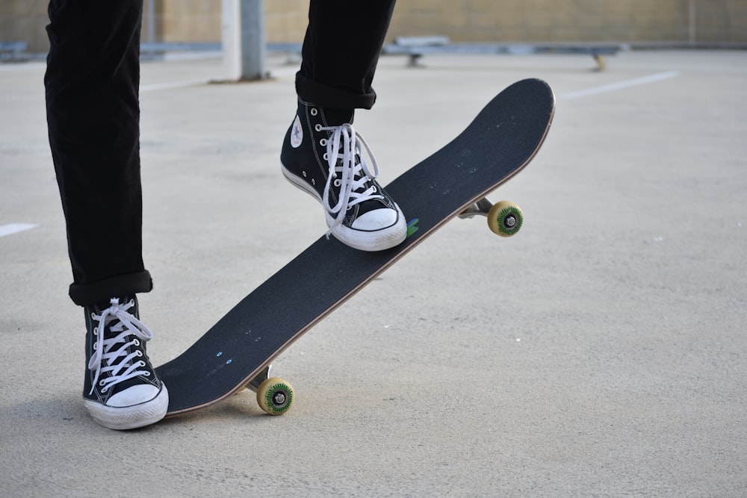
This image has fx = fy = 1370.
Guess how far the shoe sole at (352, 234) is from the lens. 197 centimeters.
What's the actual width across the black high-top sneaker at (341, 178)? 10 centimeters.
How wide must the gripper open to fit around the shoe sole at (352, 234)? 9 centimeters.
